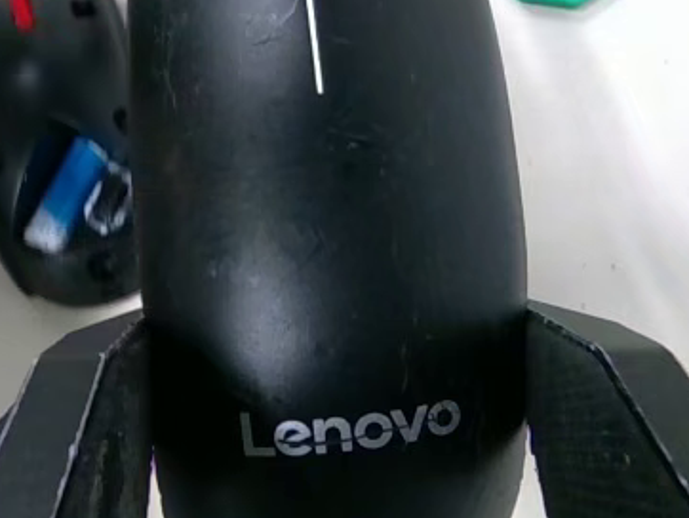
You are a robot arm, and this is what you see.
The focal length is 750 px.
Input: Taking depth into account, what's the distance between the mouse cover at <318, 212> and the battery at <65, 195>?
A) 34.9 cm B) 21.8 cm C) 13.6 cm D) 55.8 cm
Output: C
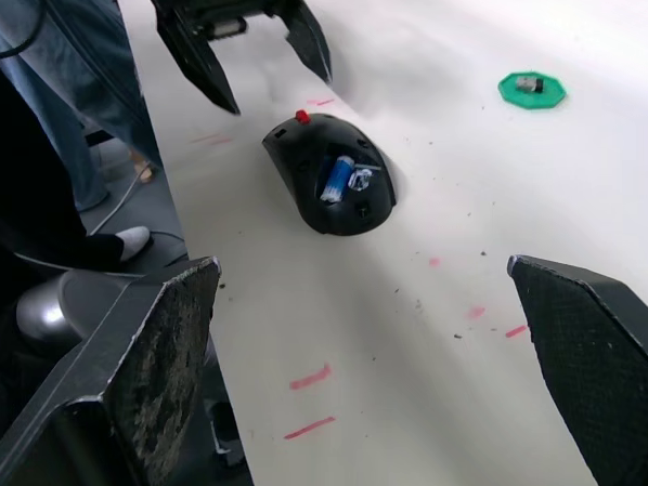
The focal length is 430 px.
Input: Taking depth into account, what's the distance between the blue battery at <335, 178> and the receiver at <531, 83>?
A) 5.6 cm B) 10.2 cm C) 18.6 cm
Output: C
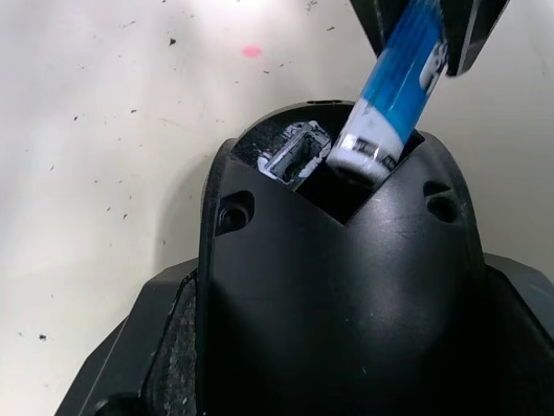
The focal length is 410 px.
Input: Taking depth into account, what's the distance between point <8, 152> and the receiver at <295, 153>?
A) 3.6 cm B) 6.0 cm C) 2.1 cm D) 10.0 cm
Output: D
